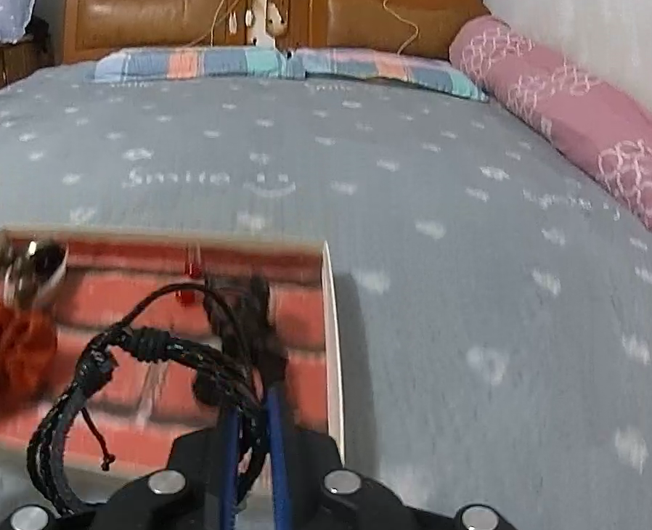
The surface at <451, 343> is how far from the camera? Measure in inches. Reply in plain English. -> In this image, the depth of the surface at <451, 343> is roughly 14 inches.
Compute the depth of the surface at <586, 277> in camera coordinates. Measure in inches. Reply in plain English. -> The range from the camera to the surface at <586, 277> is 18 inches.
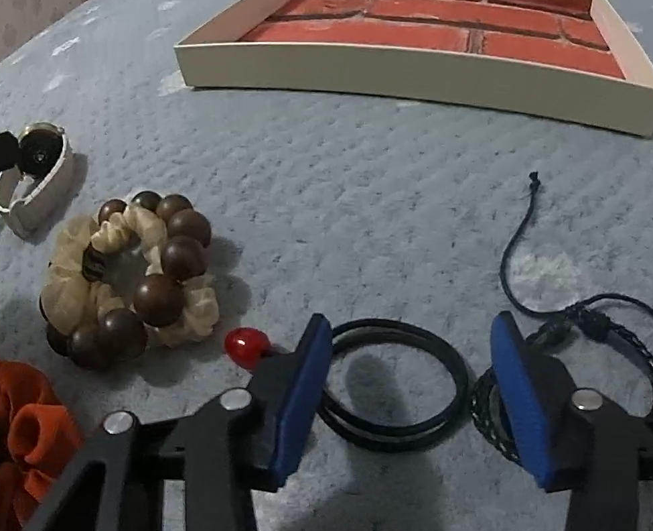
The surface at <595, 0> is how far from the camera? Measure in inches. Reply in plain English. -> In this image, the depth of the surface at <595, 0> is roughly 11 inches.
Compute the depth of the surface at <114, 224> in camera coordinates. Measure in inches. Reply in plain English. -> The range from the camera to the surface at <114, 224> is 7 inches.
